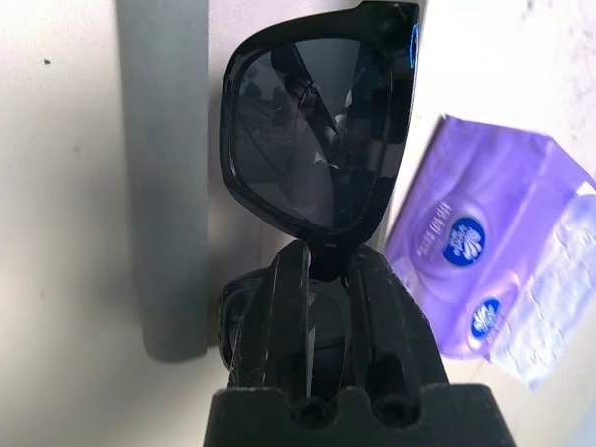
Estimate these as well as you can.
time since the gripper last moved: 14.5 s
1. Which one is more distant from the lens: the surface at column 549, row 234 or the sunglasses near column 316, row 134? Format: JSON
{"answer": "surface at column 549, row 234"}
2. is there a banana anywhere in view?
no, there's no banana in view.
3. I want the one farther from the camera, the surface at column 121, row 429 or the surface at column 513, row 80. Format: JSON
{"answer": "surface at column 513, row 80"}
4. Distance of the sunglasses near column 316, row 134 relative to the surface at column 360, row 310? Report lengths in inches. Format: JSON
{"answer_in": 2.0}
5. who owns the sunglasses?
i can't tell who owns them from a photo.
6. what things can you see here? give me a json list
["black sunglasses", "purple packet", "long grey object", "black gripper"]
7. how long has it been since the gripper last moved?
14.5 s
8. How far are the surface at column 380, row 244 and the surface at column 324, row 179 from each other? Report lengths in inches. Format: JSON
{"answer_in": 5.0}
